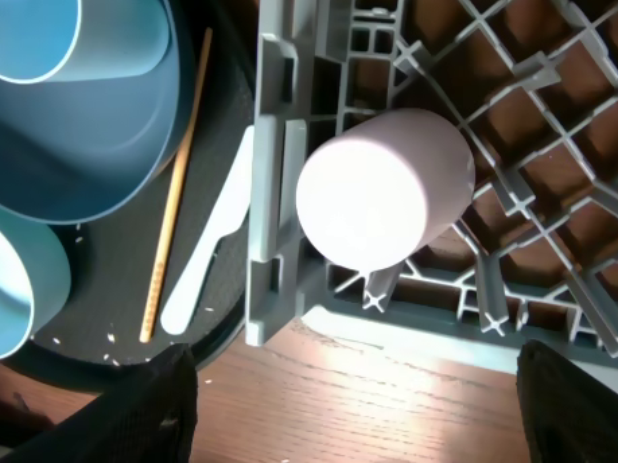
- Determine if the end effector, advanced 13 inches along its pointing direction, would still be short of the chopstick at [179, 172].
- nope
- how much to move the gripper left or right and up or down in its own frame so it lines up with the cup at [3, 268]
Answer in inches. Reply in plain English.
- To line the gripper up with the cup at [3, 268] in its own frame, it should move 11.8 inches left and 4.5 inches down.
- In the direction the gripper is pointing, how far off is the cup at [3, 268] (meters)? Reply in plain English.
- To be level with the cup at [3, 268], the gripper must still advance 0.235 meters.
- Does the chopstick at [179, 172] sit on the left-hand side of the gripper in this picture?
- yep
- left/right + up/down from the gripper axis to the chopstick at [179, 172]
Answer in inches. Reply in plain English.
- To center the chopstick at [179, 172] on the tool axis, the gripper moves 5.0 inches left and 0.9 inches down.
